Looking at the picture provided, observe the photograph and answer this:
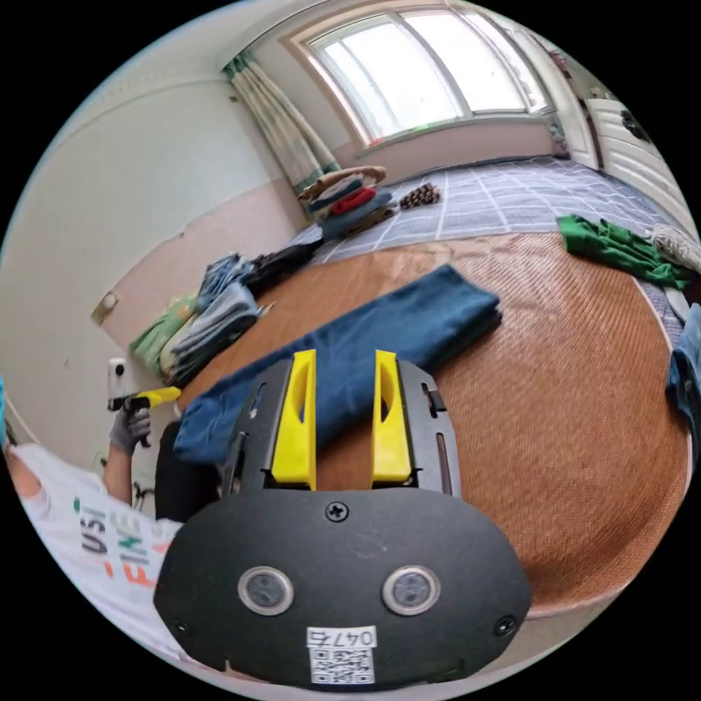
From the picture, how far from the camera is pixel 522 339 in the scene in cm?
31.5

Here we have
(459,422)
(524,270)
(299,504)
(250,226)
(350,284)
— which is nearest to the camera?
(299,504)

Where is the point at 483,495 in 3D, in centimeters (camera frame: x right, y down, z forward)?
(17.9, 18.6, 20.8)

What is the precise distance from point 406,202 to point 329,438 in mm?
1454

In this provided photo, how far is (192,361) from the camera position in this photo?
869 mm

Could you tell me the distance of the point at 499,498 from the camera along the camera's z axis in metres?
0.195

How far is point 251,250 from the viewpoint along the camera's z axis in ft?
6.774

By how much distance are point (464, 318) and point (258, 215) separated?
110.83 inches

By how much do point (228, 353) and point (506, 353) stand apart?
988mm

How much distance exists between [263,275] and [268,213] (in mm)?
1852

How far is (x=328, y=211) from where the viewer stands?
1.049 metres

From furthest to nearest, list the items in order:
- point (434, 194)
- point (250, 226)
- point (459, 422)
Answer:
1. point (250, 226)
2. point (434, 194)
3. point (459, 422)

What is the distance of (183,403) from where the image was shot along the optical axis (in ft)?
2.528

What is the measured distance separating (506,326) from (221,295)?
1289mm

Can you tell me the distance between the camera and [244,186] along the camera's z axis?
183.8 cm

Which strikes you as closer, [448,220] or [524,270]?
[524,270]

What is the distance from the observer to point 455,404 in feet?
1.023

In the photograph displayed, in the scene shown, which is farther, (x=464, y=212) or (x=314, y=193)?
(x=314, y=193)

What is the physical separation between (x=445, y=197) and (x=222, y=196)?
2.362m

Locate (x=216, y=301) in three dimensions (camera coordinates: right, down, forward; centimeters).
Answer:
(-77.8, -32.8, 100.9)

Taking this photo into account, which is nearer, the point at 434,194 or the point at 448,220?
the point at 448,220

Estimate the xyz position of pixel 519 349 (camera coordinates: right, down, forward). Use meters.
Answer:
(0.314, -0.016, 0.308)

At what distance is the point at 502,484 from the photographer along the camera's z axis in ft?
0.669
